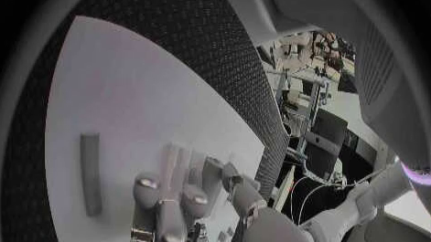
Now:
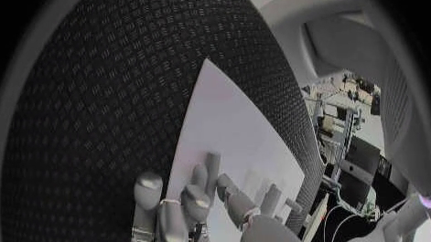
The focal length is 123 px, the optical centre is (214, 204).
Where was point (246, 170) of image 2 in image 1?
[167, 147]
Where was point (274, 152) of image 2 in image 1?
[215, 117]
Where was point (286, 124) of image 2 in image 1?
[233, 81]
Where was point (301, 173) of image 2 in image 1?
[261, 145]
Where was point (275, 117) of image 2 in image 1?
[212, 69]
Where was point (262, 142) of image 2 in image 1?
[189, 103]
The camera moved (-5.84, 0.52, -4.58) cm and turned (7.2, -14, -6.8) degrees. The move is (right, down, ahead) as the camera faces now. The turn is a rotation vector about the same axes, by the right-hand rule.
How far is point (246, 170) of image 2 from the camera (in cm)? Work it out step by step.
Same point in image 1: (167, 147)
Lens distortion: too large to triangulate
Depth by eye ≈ 16.9 cm
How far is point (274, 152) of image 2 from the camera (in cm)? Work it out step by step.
Same point in image 1: (215, 117)
Lens distortion: too large to triangulate
Depth by eye ≈ 18.9 cm
